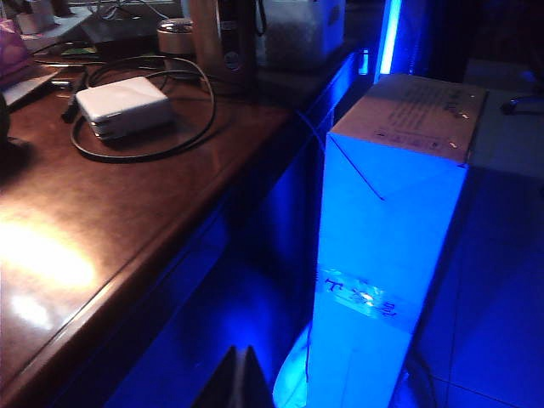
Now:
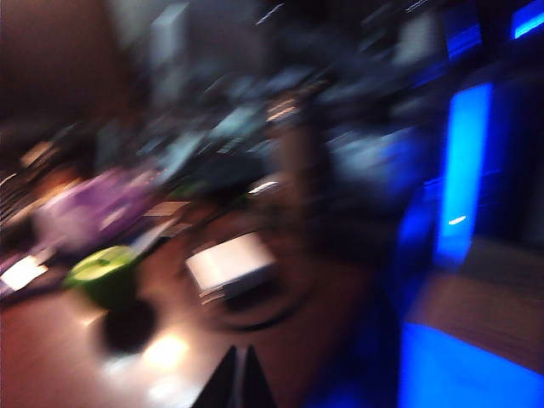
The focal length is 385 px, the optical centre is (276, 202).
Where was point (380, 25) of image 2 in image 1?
out of view
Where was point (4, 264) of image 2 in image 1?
out of view
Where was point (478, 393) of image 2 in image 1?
[399, 207]
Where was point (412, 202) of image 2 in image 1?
[341, 62]
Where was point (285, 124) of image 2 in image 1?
out of view
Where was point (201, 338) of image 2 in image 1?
[86, 168]
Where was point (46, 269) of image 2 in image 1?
out of view
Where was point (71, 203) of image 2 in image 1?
out of view
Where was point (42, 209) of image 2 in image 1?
out of view
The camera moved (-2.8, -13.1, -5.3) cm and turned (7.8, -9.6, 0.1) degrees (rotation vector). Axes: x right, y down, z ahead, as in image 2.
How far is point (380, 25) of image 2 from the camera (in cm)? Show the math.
In image 1: out of view, so can't triangulate
Estimated depth ≈ 82.7 cm
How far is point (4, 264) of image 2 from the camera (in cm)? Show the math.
In image 1: out of view, so can't triangulate
Estimated depth ≈ 58.8 cm
